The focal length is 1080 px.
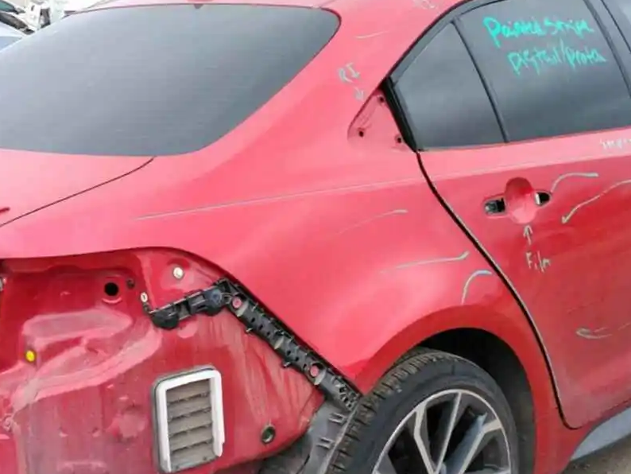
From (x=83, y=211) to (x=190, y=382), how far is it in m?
0.40

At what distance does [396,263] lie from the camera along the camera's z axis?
99.4 inches

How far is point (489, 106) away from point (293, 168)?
0.73 meters

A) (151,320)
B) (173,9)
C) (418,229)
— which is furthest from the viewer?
(173,9)

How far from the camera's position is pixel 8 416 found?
6.99ft

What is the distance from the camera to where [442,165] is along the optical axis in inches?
107

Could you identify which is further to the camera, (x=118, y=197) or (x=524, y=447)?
(x=524, y=447)

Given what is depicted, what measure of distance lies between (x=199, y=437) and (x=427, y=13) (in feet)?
4.32

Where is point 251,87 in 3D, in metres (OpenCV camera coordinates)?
(-0.15, -0.36, 2.59)

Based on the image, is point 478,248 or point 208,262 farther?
point 478,248

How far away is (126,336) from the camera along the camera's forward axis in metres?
2.14

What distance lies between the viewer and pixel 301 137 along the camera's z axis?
249cm

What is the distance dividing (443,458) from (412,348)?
316mm

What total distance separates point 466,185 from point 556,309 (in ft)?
1.54

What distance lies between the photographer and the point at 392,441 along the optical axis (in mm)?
2516

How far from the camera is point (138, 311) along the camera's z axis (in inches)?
84.5

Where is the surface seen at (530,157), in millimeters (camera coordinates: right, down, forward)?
(583, -215, 2905)

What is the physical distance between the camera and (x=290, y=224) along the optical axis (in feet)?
7.74

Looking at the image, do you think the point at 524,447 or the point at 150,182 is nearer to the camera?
the point at 150,182

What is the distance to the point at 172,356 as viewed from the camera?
2.15 m

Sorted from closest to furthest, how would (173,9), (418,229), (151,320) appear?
(151,320)
(418,229)
(173,9)

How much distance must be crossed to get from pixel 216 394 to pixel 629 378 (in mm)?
1525

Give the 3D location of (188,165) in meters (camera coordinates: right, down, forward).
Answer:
(-0.27, -0.15, 2.32)
